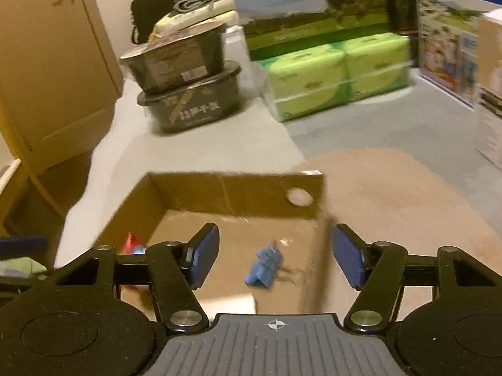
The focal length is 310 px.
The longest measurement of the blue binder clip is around 45 mm.
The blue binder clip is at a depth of 269 mm.
